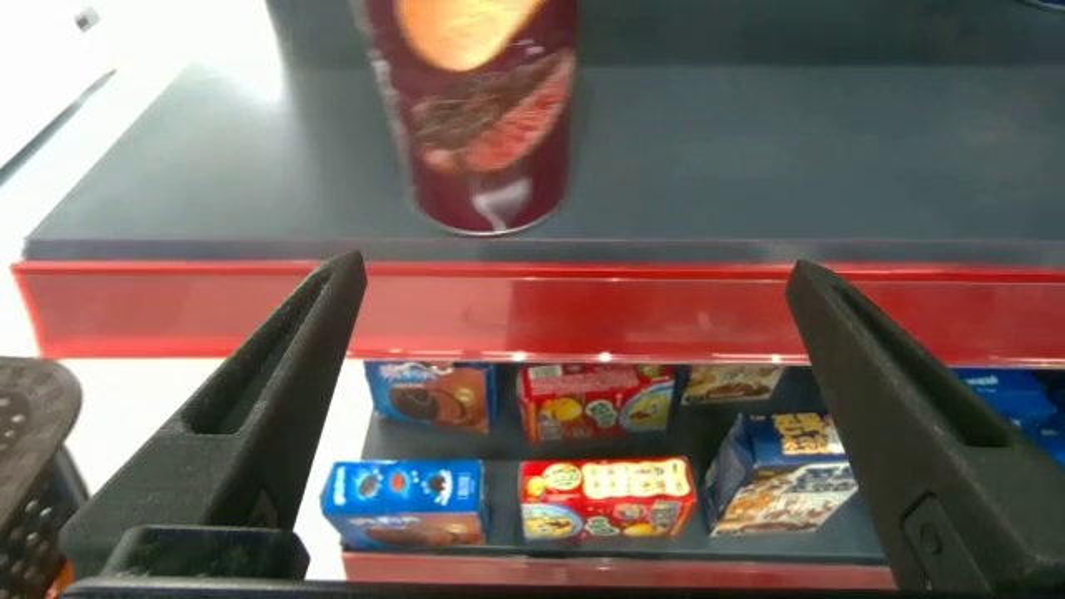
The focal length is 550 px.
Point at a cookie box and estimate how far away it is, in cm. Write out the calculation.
Position in the image: (593, 498)
Edge pixels: (521, 501), (694, 496)
Apparent size = sqrt((694 - 521)^2 + (501 - 496)^2) = 173 px
True size ≈ 13.3 cm
Depth = focal length * true size / apparent size = 550 * 13.3 / 173 = 42.3 cm
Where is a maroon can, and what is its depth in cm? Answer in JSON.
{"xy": [471, 57], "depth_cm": 14.0}
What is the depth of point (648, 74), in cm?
25.2
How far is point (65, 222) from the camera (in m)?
0.191
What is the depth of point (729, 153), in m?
0.210
